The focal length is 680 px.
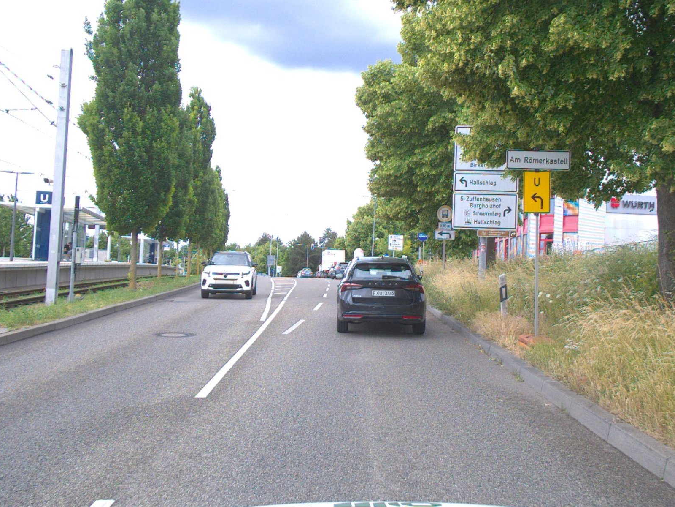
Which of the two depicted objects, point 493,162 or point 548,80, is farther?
point 493,162

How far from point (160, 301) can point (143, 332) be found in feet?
29.6

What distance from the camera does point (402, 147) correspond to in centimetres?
2578

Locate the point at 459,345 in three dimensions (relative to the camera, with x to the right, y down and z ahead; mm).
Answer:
(2111, 1520, 11743)

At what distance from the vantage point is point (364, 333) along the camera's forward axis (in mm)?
13484

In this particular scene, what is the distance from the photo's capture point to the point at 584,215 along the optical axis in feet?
181

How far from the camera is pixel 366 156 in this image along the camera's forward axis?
27.3 m

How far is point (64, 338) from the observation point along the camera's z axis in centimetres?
1194

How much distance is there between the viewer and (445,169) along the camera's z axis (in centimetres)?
2358

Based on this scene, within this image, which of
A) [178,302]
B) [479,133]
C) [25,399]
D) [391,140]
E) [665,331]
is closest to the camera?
[665,331]

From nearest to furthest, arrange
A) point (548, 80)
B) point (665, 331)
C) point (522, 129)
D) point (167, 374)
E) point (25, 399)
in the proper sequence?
point (665, 331) < point (25, 399) < point (167, 374) < point (548, 80) < point (522, 129)

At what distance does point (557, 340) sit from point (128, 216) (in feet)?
63.7

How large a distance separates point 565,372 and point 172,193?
20.6m

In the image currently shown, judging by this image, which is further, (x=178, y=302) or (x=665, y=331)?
(x=178, y=302)

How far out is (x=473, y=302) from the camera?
14598 mm

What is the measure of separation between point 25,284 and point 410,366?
25.7 m

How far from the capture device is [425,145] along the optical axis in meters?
25.6

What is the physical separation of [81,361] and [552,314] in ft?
27.0

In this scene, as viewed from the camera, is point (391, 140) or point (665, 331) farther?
point (391, 140)

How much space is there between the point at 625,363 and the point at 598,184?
18.5 ft

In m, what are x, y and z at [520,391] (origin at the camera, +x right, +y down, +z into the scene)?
(2.10, 1.51, 7.79)

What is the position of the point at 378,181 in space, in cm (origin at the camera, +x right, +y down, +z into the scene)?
(147, -247, 2431)

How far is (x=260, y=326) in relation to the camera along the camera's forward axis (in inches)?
561
